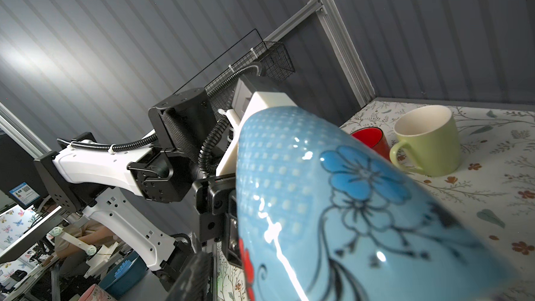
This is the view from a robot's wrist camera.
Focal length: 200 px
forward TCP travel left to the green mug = 23.6 cm
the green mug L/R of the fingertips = right
